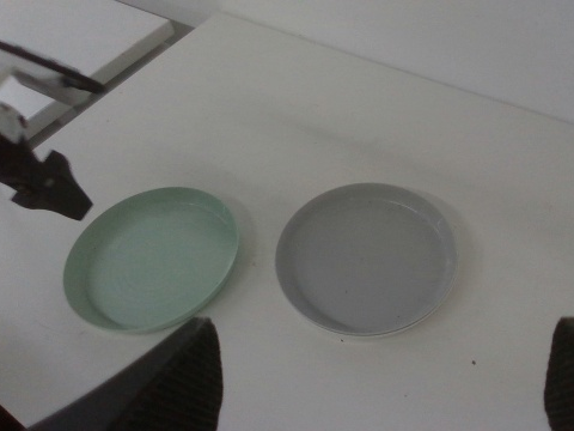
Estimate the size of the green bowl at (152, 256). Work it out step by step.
Physical span ≈ 18.1 cm
Edge pixels: (65, 289), (237, 232)
Apparent span = √((237 - 65)² + (289 - 232)²) = 181 px
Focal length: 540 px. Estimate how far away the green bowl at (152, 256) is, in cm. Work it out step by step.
Depth = focal length · physical span / apparent span = 540 · 18.1 / 181 = 54.0 cm
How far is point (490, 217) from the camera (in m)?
0.585
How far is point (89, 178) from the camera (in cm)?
67.8
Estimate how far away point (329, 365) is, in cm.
48.9
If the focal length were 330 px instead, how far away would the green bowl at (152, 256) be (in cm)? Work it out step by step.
Depth = focal length · physical span / apparent span = 330 · 18.1 / 181 = 33.0 cm
